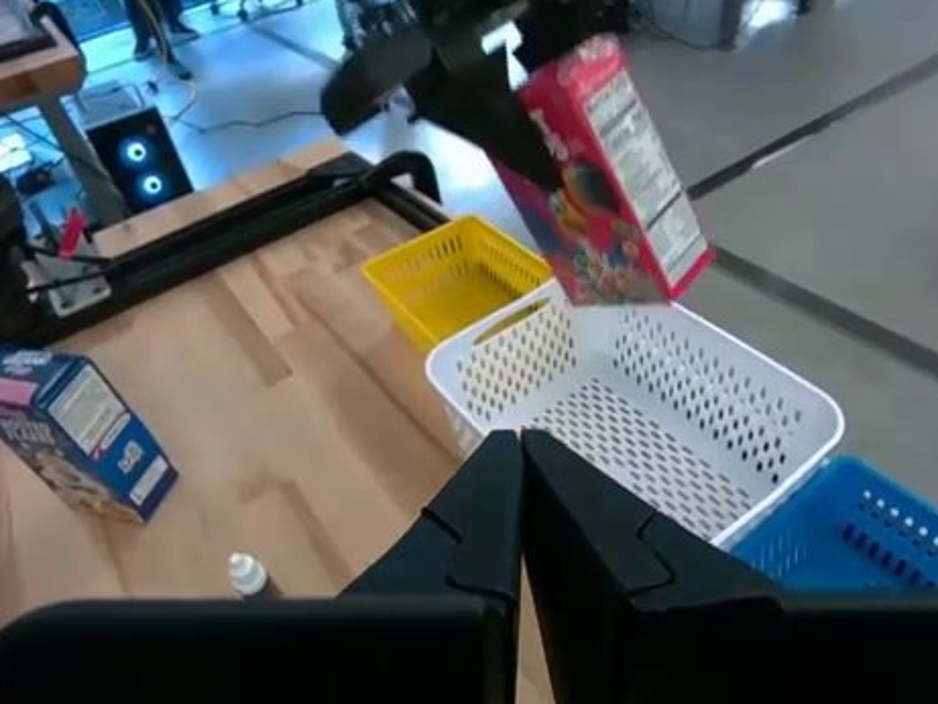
How far forward is the blue bin at (853, 536), measured from the fingertips along where the gripper points? -> About 20.0 cm
Move the jaws to point at the blue bin at (853, 536): how far each way? -> Right 19.6 cm and down 16.2 cm
